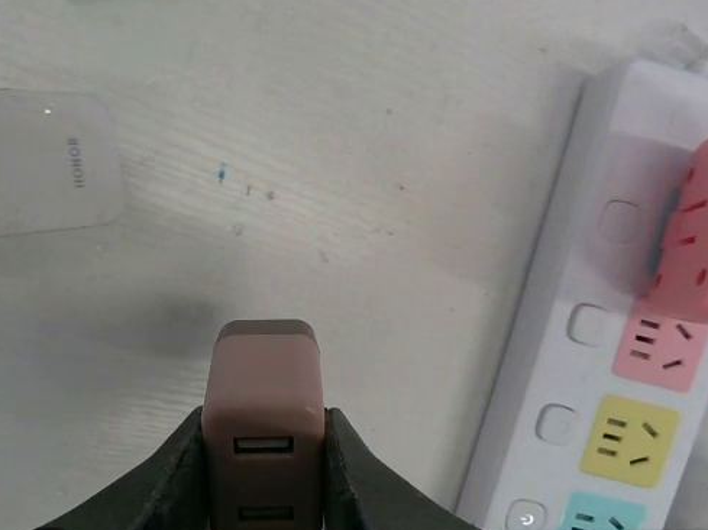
jaw tip to the pink plug @ column 707, row 271 distance: 14.1 cm.
